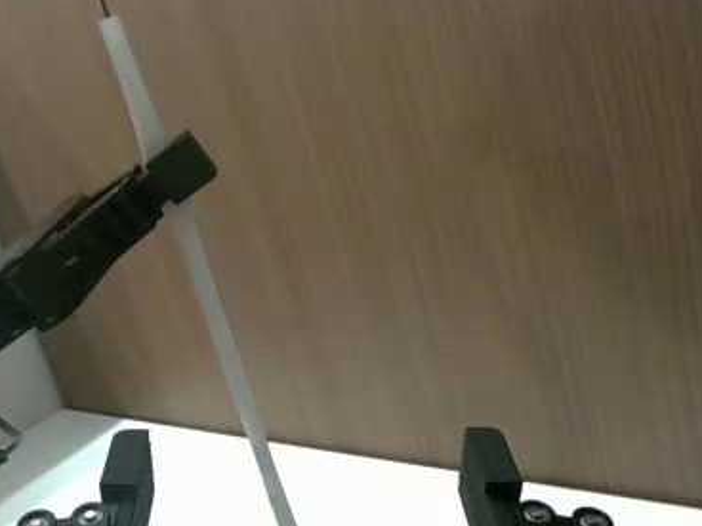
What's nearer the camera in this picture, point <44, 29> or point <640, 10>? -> Going with point <640, 10>.
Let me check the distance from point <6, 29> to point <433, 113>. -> It comes to 18.9 inches.
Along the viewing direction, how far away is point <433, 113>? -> I'd say 19.1 inches.
